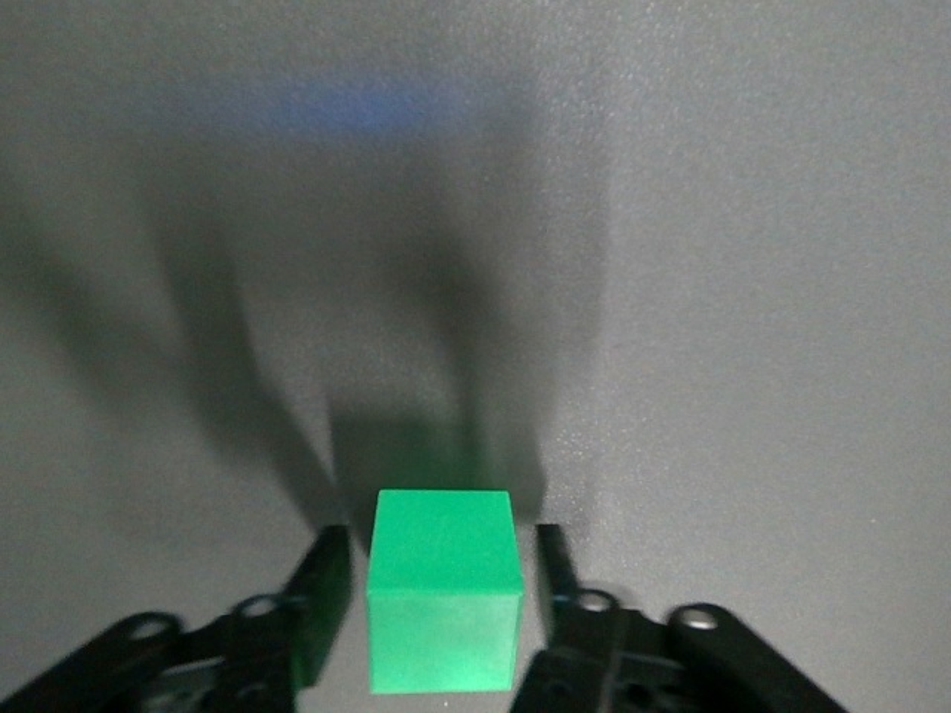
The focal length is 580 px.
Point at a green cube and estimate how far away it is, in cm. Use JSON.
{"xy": [443, 585], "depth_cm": 12.4}
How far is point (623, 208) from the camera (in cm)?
12.3
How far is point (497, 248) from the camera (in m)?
0.12
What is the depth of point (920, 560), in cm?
17.7
